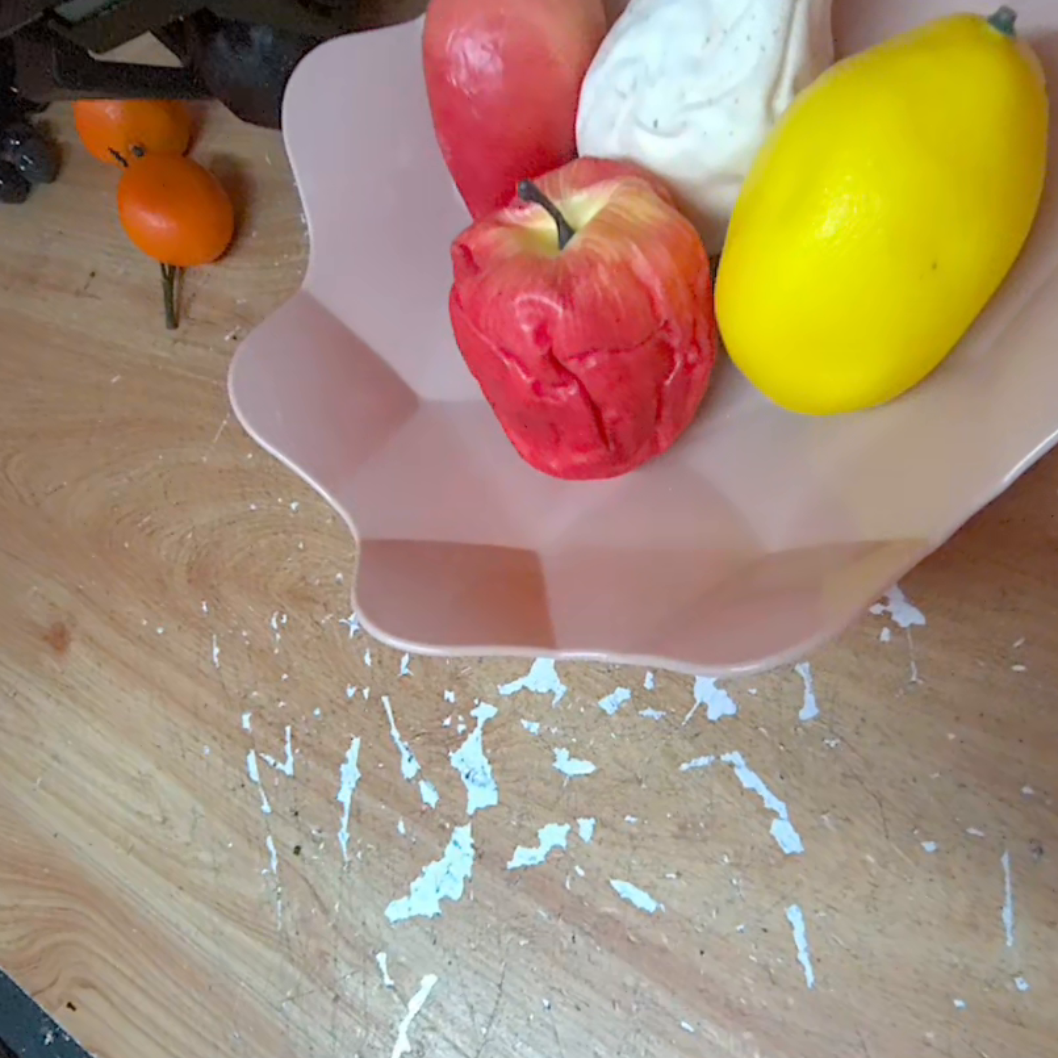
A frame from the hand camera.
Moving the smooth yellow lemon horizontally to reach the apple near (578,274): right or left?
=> left
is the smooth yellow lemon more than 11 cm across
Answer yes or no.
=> no
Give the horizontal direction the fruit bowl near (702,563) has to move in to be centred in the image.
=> left
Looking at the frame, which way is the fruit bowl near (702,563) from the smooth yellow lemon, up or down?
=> down
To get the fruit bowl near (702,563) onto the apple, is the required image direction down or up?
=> up
